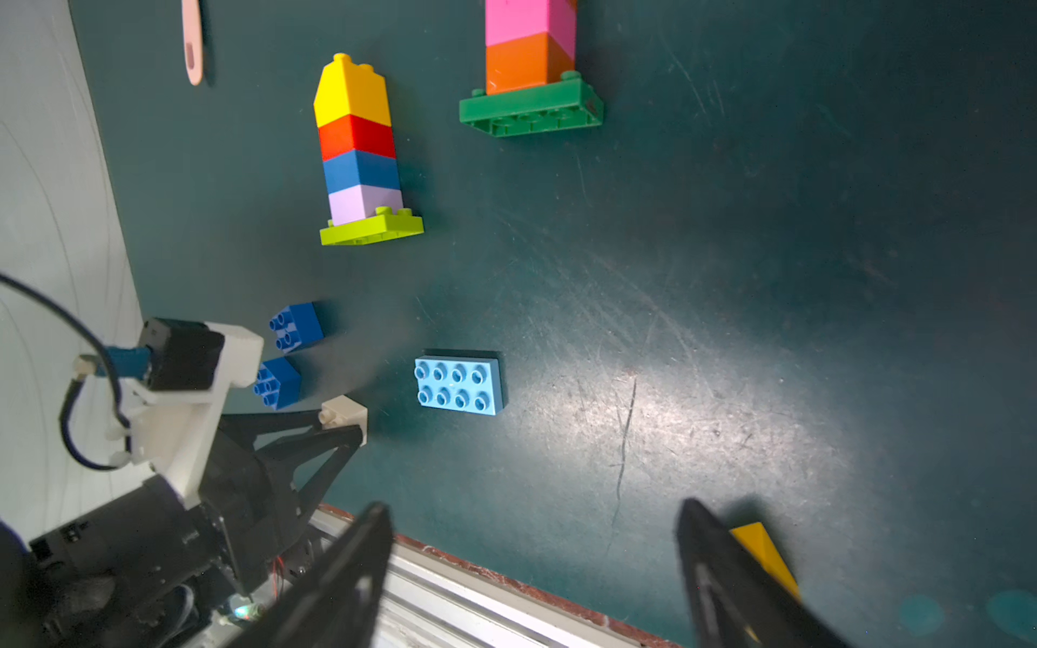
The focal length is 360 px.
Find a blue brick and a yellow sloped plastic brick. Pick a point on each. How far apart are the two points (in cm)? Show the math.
Blue brick: pixel (459, 383), depth ≈ 23.5 cm
Yellow sloped plastic brick: pixel (351, 90), depth ≈ 21.5 cm
Offset across the image ≈ 17.6 cm
Depth offset = 23.5 - 21.5 = 2.0 cm
Straight-line distance = √(offset across the image² + depth offset²) = √(17.6² + 2.0²) = 17.7 cm
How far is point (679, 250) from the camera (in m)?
0.172
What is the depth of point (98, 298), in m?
0.513
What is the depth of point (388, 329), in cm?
27.6
